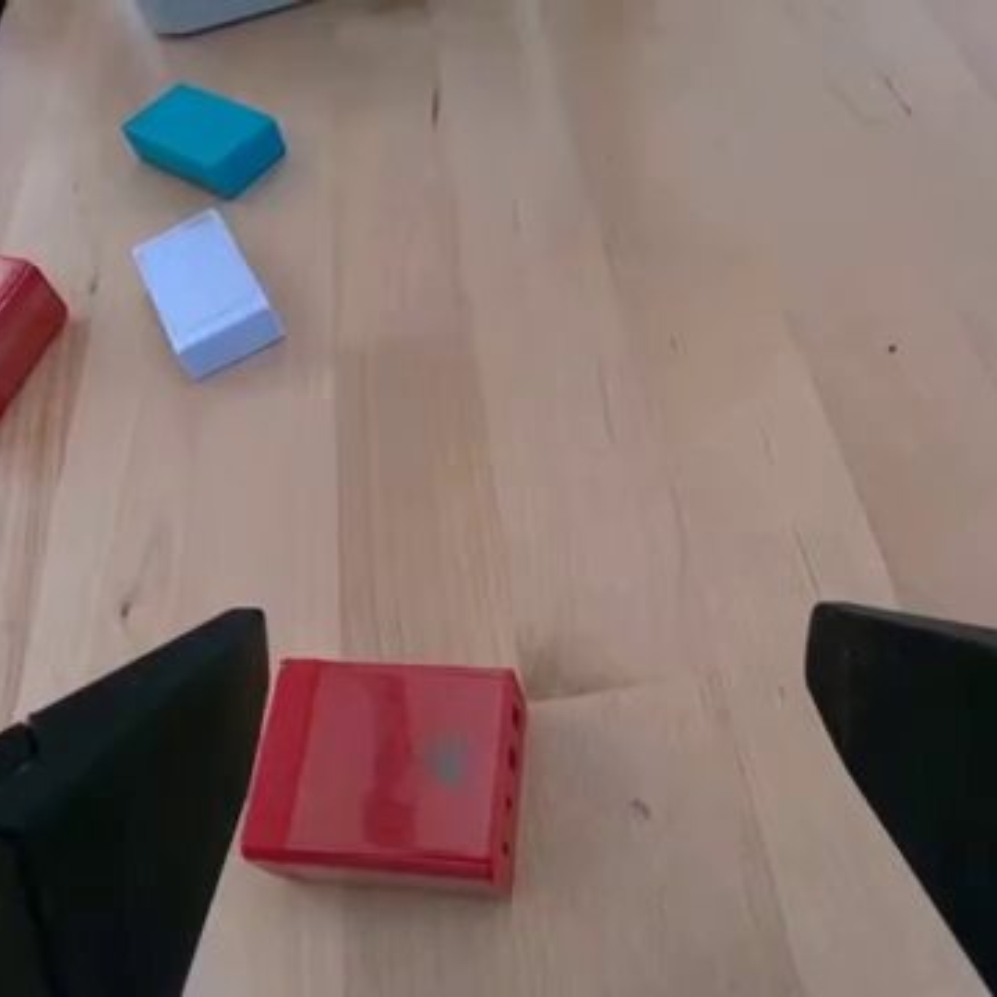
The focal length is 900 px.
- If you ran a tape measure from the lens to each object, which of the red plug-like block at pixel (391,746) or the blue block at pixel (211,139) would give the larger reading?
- The blue block.
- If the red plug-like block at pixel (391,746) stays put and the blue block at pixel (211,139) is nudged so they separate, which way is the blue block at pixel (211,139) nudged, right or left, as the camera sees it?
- Left.
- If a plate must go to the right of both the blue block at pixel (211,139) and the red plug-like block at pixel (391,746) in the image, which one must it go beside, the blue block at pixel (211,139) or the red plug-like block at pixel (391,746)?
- The red plug-like block.
